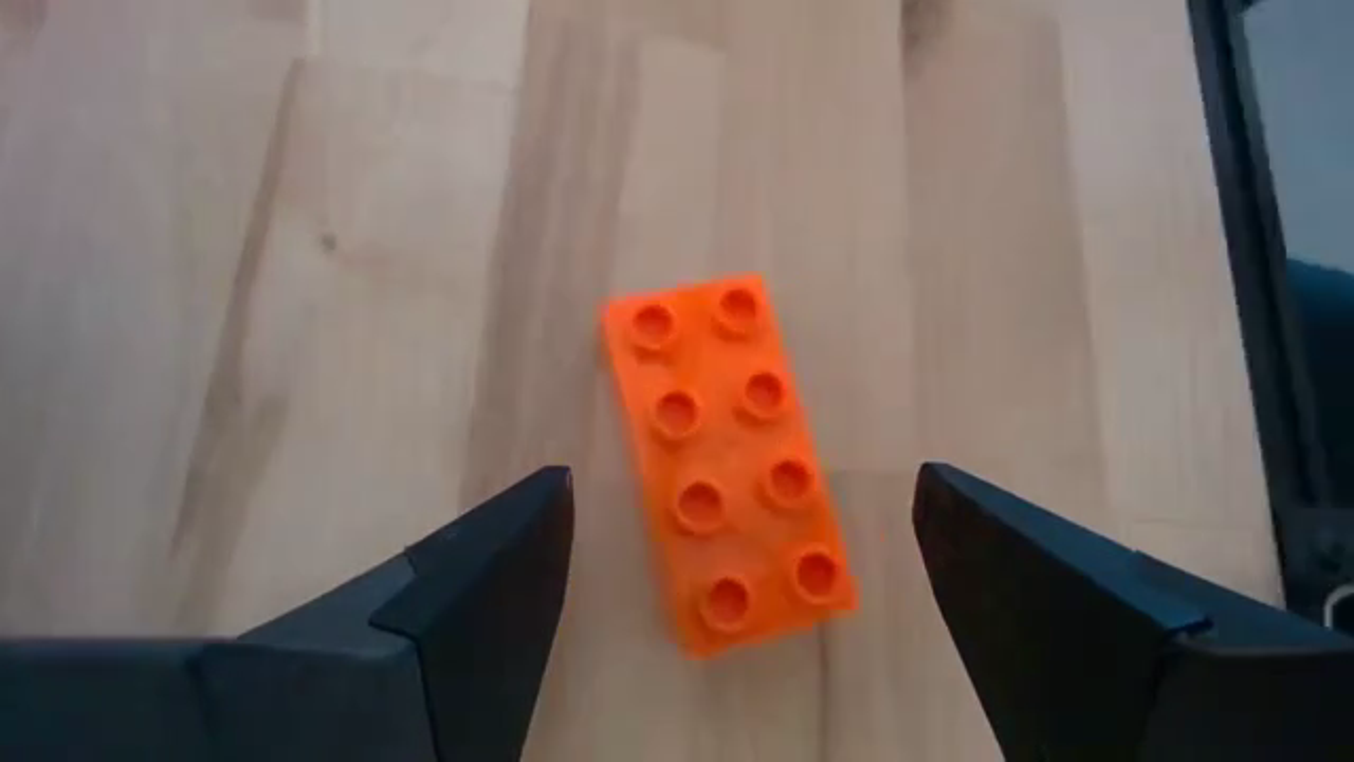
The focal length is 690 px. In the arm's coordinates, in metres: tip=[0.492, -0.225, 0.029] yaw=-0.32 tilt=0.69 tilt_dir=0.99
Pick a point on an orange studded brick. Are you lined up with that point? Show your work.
Orange studded brick: at (728, 466)
Going straight down, the gripper lands at: (742, 509)
Gap right in the picture: about -0.002 m
Gap up in the picture: about 0.007 m
Picture right, in the arm's axes = (cos(yaw), sin(yaw)) = (cos(-0.32), sin(-0.32)) = (0.949, -0.315)
Picture up, in the arm's axes = (-sin(yaw), cos(yaw)) = (0.315, 0.949)
Move = gap right * picture right + gap up * picture up = -0.002 * (0.949, -0.315) + 0.007 * (0.315, 0.949) = (0.000, 0.007) m
Target = tip + move = (0.492, -0.225) + (0.000, 0.007) = (0.492, -0.218) m
Distance to move = sqrt(0.000^2 + 0.007^2) = 0.007 m
Lined up (within 0.02 m)? 0.007 < 0.02, so yes
